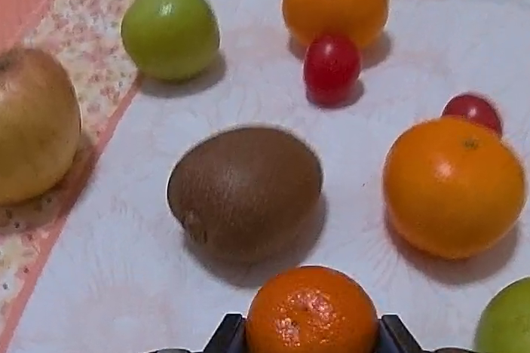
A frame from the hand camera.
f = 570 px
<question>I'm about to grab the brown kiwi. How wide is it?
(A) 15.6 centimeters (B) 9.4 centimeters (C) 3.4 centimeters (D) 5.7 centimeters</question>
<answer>(D)</answer>
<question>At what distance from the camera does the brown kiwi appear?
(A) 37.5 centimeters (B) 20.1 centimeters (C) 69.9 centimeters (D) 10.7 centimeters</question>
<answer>(B)</answer>
